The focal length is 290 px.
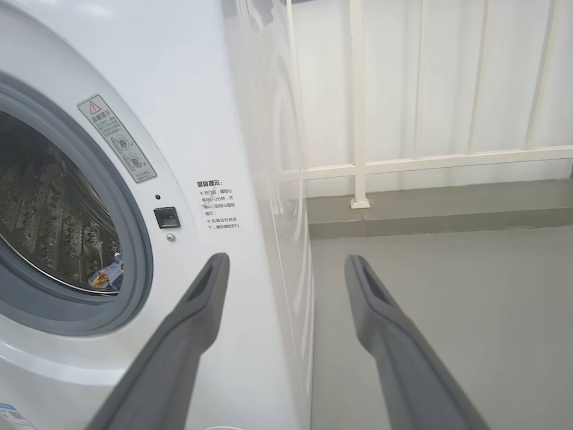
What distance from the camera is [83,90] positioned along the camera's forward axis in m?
0.22

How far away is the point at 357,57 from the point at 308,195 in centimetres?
47.8

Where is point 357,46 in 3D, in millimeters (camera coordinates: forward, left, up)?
(817, -200, 476)

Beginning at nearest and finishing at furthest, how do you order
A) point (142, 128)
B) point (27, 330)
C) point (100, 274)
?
point (142, 128), point (27, 330), point (100, 274)

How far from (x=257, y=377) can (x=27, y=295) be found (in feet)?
1.12

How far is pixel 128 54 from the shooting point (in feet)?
0.64

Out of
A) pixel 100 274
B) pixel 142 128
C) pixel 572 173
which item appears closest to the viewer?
pixel 142 128

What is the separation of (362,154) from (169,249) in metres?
0.78

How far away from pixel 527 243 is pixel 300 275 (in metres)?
0.77

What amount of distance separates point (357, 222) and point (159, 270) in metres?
0.75

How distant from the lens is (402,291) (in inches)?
29.38

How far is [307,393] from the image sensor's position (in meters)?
0.47

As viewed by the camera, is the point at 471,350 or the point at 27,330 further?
the point at 471,350

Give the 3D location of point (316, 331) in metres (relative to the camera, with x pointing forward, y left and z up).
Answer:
(0.659, -0.065, -0.265)

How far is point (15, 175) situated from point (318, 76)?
79.0 centimetres

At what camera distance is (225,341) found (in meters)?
0.31

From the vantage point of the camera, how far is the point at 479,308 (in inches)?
26.23

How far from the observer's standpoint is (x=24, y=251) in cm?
42.4

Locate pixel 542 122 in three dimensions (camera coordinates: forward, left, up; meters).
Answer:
(0.875, -0.776, 0.280)

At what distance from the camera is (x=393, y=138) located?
94.4 centimetres

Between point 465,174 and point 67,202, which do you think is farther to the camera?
point 465,174

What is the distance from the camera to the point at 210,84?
198mm

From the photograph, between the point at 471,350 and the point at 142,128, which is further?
the point at 471,350
